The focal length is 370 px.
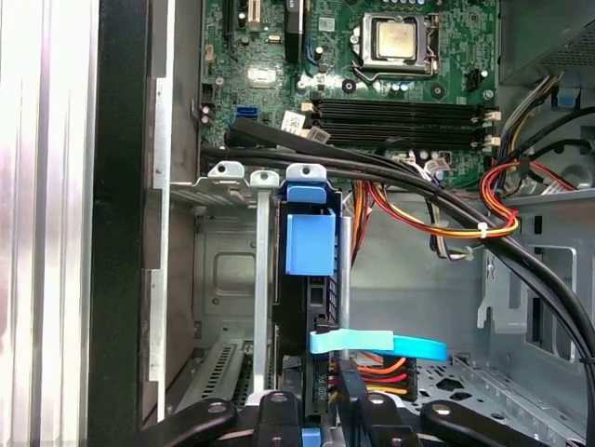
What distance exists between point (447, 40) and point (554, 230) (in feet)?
0.586

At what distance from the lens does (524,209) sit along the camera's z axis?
26.9cm

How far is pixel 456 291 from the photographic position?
322mm

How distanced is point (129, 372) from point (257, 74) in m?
0.243

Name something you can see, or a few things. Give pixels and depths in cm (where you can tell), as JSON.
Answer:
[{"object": "metal drive cage", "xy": [223, 280], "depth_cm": 30.8}, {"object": "disk", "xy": [309, 280], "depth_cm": 16.3}, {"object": "blue data cable", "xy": [376, 344]}]

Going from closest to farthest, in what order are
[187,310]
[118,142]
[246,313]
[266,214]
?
[118,142] → [266,214] → [187,310] → [246,313]

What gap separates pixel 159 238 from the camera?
0.485ft

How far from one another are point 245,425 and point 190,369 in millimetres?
171

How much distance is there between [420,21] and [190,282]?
0.929 feet

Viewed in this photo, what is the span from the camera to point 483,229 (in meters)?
0.219

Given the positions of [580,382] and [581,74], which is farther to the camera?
[581,74]

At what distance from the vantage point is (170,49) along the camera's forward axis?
147 millimetres

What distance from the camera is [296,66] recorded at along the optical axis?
300 mm

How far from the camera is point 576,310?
0.637ft

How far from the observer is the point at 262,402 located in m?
0.109

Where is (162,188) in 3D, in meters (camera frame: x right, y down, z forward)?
(-0.054, -0.016, 0.146)

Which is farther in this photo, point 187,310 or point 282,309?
point 187,310

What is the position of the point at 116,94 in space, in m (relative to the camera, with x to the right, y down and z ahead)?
(-0.069, -0.051, 0.138)
